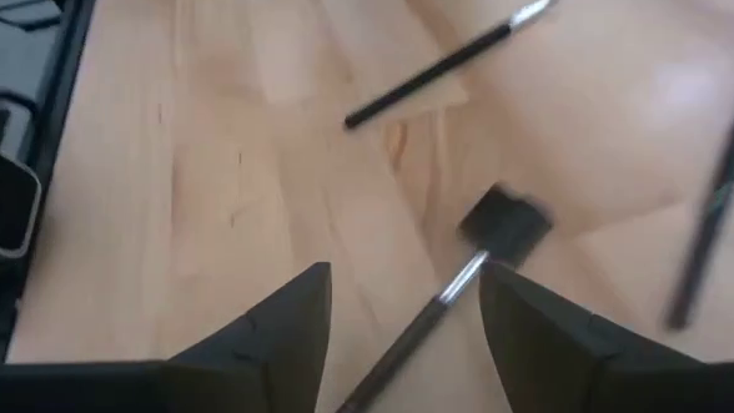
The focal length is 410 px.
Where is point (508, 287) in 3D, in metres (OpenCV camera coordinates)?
(0.031, 0.018, 0.088)

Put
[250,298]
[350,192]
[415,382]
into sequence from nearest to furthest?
[415,382] < [250,298] < [350,192]

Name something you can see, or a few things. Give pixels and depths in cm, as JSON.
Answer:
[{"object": "square-headed brush", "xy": [506, 221], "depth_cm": 13.8}]

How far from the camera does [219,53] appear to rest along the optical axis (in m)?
0.230

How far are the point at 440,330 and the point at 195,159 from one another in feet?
0.427

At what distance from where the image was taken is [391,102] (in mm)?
189

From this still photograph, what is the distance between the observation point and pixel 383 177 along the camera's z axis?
0.540ft

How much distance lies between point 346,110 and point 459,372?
0.406 feet

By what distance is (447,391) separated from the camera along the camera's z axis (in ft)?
0.383

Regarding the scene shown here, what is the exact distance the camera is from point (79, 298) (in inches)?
5.85

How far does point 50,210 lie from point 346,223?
132mm

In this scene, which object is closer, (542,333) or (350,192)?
(542,333)

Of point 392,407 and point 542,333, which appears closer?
point 542,333

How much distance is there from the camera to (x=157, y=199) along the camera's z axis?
0.172m

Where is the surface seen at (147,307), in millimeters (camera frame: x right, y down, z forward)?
(-78, 36, 144)

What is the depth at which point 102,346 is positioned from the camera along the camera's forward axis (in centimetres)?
13.7

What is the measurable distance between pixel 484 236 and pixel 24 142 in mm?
220

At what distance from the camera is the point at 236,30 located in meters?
0.241
